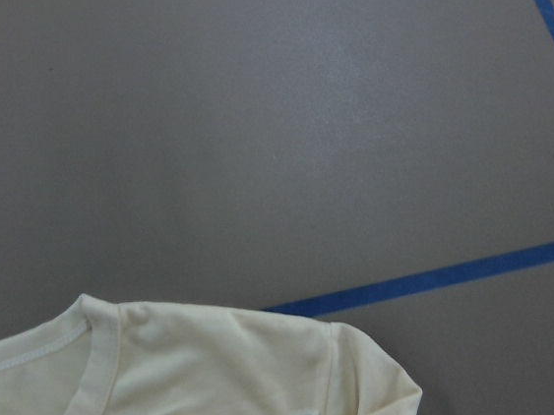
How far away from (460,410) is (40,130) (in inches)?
11.38

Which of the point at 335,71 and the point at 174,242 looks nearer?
the point at 174,242

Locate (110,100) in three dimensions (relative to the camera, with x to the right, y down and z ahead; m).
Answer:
(-0.106, -0.068, 0.290)

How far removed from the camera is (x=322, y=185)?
265 millimetres

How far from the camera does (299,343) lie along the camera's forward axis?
9.36 inches

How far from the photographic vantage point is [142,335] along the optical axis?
0.24m

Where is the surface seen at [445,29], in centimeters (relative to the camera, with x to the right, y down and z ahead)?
(10.8, -11.4, 29.1)

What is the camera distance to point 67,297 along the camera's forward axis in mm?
254

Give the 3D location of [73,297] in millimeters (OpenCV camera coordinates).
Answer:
(-114, 50, 254)

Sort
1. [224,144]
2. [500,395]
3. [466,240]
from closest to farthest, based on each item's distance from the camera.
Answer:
[500,395]
[466,240]
[224,144]

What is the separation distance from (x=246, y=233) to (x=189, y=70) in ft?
0.38

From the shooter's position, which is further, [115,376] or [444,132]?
[444,132]

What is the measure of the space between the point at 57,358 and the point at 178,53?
197 millimetres

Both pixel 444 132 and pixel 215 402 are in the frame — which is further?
pixel 444 132

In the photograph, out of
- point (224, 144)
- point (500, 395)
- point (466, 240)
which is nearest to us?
point (500, 395)

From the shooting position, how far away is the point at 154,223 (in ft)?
0.86

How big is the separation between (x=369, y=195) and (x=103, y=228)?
0.15 meters

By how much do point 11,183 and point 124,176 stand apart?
7.0 cm

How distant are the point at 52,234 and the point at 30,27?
0.500ft

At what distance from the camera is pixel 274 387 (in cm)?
23.4

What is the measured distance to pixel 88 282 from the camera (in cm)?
25.6

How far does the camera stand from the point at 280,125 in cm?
27.7

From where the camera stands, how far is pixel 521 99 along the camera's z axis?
0.899ft
